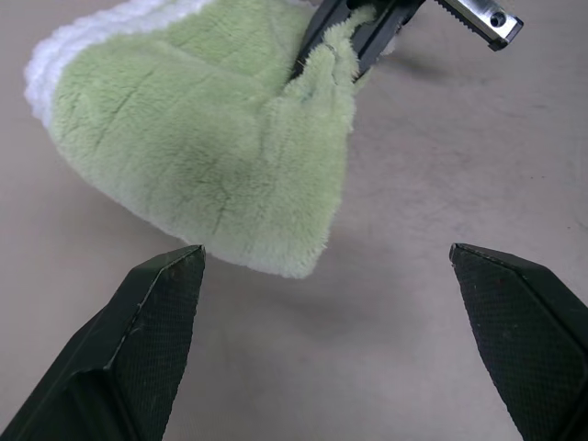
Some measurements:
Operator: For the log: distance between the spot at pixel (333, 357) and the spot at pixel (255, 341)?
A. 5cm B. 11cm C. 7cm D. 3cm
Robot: D
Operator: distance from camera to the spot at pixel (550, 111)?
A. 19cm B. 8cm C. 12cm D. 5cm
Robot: A
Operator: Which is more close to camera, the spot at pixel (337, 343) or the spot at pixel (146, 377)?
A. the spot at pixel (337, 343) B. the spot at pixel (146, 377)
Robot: B
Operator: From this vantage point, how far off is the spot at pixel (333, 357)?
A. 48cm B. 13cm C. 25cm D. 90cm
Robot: B
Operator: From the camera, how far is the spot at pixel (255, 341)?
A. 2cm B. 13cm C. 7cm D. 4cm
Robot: B
